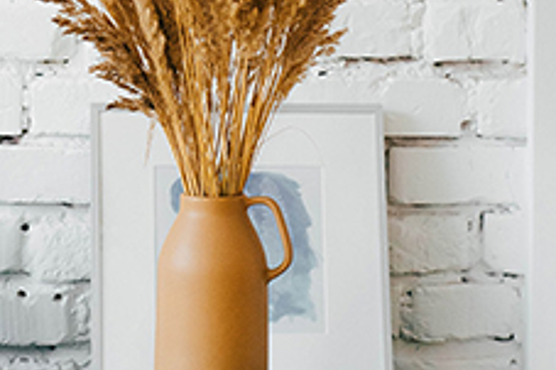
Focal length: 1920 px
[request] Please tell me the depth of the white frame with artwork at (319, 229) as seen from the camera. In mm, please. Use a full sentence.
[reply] The z-distance from the camera to the white frame with artwork at (319, 229) is 2059 millimetres.
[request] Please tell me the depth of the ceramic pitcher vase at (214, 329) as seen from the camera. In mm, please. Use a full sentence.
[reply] The z-distance from the camera to the ceramic pitcher vase at (214, 329) is 1840 millimetres.
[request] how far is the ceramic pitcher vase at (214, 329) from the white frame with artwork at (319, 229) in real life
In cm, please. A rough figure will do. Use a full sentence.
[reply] The straight-line distance between the white frame with artwork at (319, 229) and the ceramic pitcher vase at (214, 329) is 26 centimetres.
